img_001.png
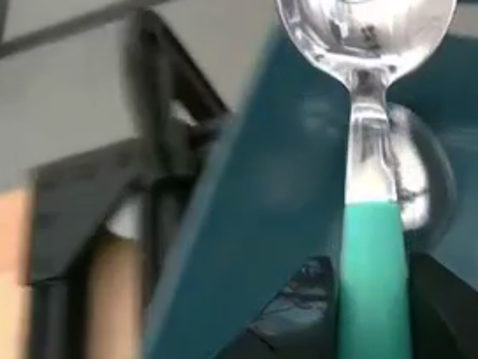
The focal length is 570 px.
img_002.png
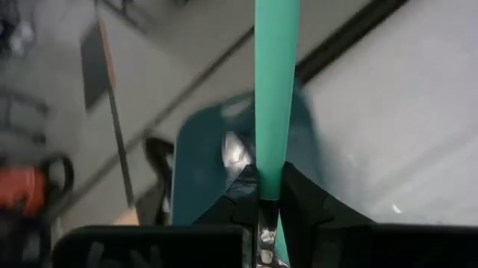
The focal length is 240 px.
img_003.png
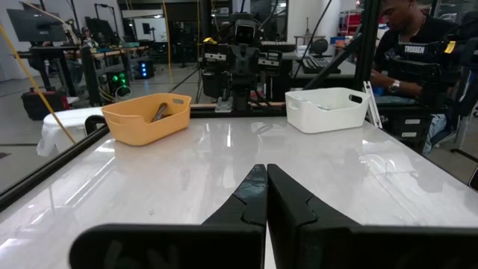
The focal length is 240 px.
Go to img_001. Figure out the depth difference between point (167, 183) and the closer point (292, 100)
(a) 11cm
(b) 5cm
(b)
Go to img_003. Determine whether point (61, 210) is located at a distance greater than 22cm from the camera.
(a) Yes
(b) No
(a)
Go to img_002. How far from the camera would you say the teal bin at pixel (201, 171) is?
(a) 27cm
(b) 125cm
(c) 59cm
(a)
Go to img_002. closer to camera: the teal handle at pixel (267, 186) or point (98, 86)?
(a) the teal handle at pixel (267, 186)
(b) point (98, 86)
(a)
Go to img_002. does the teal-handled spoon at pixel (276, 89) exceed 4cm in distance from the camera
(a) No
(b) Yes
(b)
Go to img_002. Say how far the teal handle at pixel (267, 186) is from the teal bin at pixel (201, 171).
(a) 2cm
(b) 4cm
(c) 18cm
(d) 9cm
(c)
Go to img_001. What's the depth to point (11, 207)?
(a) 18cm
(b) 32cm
(b)
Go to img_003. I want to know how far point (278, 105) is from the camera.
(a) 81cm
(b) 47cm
(a)
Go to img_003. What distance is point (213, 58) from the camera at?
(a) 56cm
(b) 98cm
(a)
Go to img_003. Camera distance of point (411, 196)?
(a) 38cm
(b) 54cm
(a)
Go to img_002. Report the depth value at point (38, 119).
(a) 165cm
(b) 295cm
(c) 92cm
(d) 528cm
(b)
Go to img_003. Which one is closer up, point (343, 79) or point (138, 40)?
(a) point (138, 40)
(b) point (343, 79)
(b)
